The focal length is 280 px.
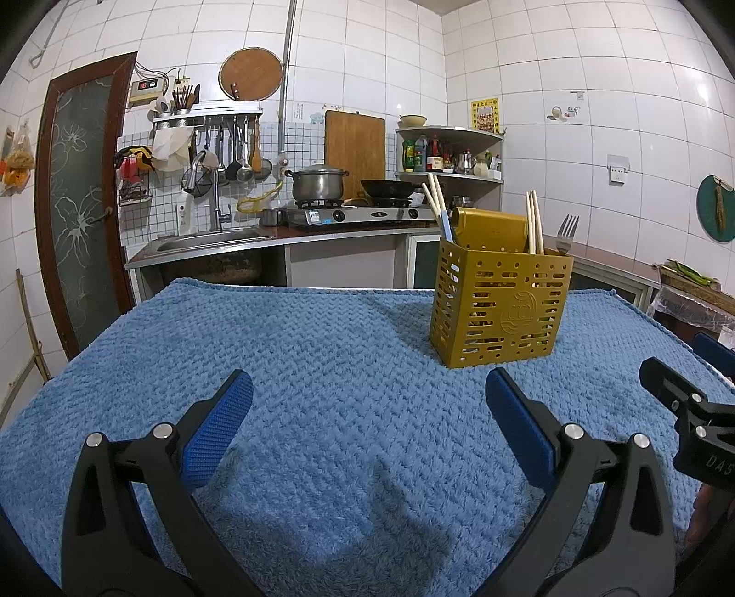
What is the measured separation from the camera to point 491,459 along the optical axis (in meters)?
0.17

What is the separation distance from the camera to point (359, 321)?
397mm

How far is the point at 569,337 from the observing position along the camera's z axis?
34.9 cm

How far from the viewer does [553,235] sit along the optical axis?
1.49m

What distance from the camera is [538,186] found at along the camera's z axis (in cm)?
149.4

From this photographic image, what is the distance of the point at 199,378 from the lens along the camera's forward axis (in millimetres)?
248

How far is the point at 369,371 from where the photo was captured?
0.29 metres

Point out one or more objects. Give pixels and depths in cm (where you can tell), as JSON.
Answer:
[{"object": "sink", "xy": [207, 241]}, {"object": "yellow slotted utensil holder", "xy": [499, 303], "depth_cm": 27.2}, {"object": "blue towel", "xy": [322, 368], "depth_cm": 28.8}, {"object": "gas stove", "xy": [359, 214], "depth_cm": 123.6}, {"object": "corner shelf", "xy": [452, 177]}, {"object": "fork", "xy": [566, 233]}]

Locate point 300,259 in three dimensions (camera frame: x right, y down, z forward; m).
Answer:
(-0.267, -0.134, 1.119)

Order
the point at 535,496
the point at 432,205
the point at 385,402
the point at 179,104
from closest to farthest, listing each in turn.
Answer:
the point at 535,496 < the point at 385,402 < the point at 432,205 < the point at 179,104

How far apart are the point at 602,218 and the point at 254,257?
1.83 metres

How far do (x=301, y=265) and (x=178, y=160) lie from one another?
82.3 cm

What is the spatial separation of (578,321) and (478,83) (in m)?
2.10

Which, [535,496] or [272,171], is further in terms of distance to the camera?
[272,171]

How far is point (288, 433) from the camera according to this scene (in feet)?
0.66

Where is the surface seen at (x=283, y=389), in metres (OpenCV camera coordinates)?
(-0.080, 0.092, 0.253)

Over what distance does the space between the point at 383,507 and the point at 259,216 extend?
5.073 feet

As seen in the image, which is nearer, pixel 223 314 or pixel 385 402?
pixel 385 402
